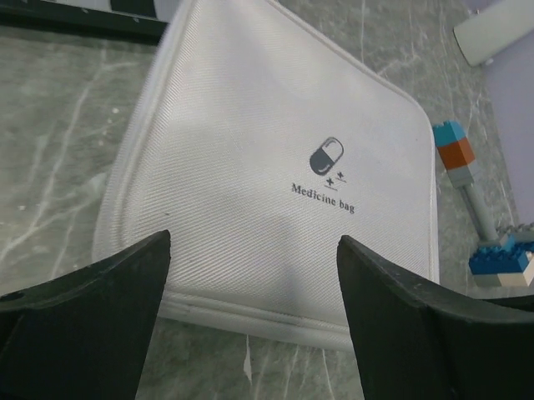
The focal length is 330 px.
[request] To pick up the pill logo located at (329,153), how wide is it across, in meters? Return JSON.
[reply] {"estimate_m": 0.017}
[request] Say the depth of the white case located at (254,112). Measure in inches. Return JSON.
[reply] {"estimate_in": 8.2}
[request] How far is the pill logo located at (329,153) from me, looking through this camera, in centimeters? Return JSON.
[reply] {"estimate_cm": 23.6}
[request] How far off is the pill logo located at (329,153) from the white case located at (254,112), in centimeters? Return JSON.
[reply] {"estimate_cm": 6.3}
